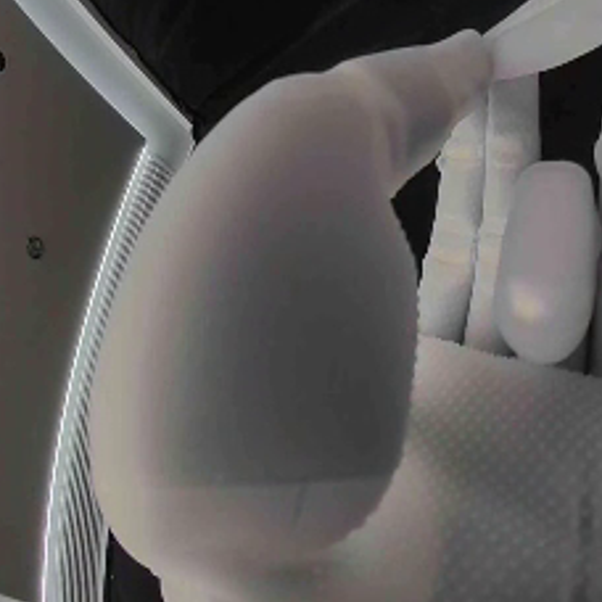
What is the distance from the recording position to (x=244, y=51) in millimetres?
1228

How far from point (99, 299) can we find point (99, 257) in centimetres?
12.2

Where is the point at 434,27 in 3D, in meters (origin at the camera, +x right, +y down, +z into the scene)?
(0.343, -0.578, 0.781)

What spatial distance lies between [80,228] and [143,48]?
0.641 meters

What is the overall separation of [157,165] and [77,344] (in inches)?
25.36

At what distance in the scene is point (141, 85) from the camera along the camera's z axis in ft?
4.406

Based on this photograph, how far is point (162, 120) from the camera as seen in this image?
142.9 cm

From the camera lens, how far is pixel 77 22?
1102 millimetres

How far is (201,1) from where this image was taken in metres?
1.083

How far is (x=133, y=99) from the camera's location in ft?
4.321

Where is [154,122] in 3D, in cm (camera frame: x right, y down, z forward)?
(-64.4, -55.6, 139.7)

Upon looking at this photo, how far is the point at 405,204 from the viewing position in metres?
0.734

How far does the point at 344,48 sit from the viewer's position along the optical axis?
98.0cm

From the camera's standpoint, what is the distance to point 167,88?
4.754ft

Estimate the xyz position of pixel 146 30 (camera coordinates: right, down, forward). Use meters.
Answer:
(-0.669, -0.803, 1.216)
